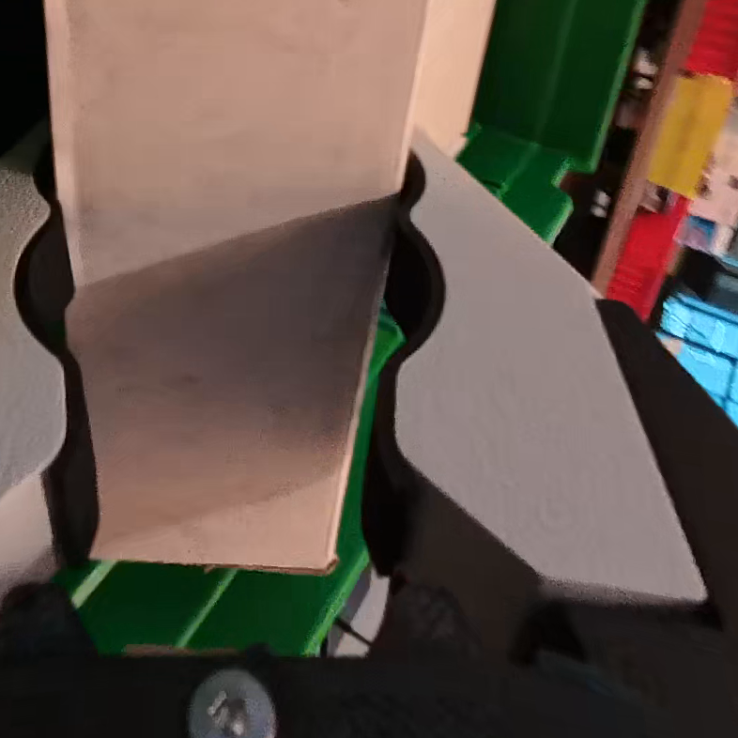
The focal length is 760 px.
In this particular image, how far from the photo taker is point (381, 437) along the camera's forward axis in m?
0.078

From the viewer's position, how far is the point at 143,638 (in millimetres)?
190

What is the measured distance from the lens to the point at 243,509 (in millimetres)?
151

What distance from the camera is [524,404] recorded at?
0.275 ft

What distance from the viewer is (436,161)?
0.116 m

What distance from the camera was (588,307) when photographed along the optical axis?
0.314 ft

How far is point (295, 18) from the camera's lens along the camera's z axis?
90mm
